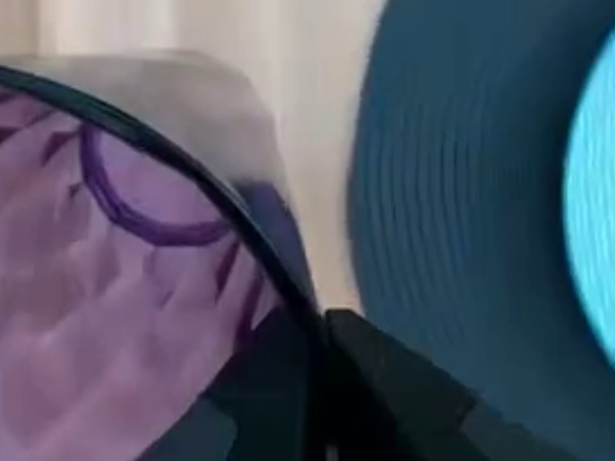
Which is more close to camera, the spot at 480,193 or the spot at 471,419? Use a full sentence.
Between the spot at 480,193 and the spot at 471,419, the one that comes first in depth is the spot at 471,419.
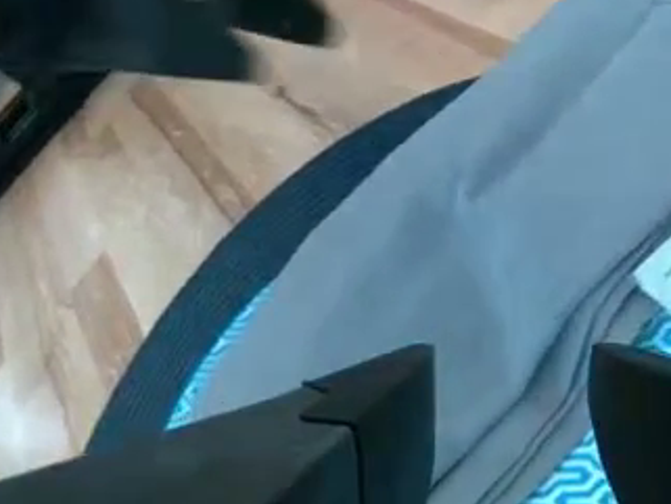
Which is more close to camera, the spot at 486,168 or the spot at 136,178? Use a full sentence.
Between the spot at 486,168 and the spot at 136,178, the one that comes first in depth is the spot at 486,168.
